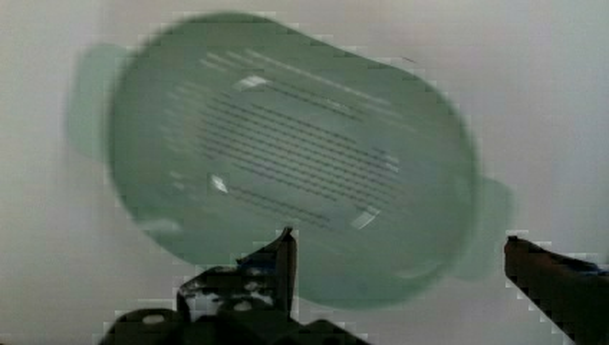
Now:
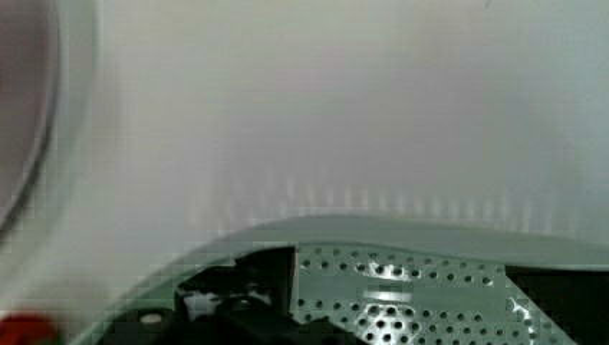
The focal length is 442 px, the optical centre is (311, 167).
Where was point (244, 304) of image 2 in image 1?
on the gripper
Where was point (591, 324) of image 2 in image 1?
on the gripper
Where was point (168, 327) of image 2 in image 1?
on the gripper
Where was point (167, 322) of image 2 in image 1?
on the gripper
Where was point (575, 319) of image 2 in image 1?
on the gripper
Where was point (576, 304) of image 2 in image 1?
on the gripper
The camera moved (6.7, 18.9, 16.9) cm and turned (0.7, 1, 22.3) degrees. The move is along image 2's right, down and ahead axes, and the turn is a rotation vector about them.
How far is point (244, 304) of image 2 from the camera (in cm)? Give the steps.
Match in image 1: it moves with the camera, so can't triangulate
Depth by eye ≈ 10.4 cm
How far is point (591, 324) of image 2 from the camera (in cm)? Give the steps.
Match in image 1: it moves with the camera, so can't triangulate
Depth by eye ≈ 12.0 cm
